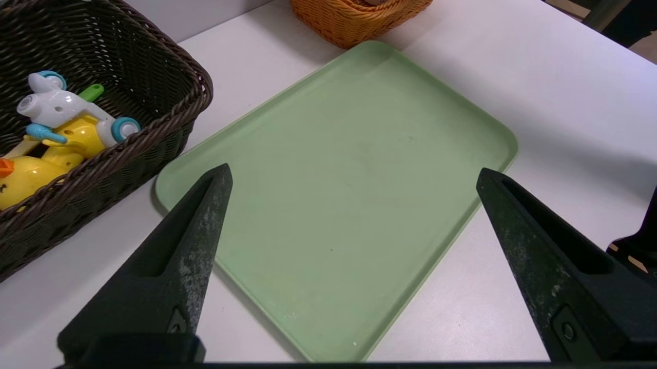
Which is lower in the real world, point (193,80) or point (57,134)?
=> Point (57,134).
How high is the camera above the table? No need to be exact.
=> 32 centimetres.
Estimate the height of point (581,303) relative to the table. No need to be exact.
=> 25 centimetres.
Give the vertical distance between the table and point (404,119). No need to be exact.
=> 0 centimetres.
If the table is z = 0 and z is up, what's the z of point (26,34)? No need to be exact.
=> 9 centimetres.
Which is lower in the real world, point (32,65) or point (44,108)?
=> Point (32,65).
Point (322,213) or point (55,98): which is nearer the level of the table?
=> Point (322,213).
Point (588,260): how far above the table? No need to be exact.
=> 25 centimetres.
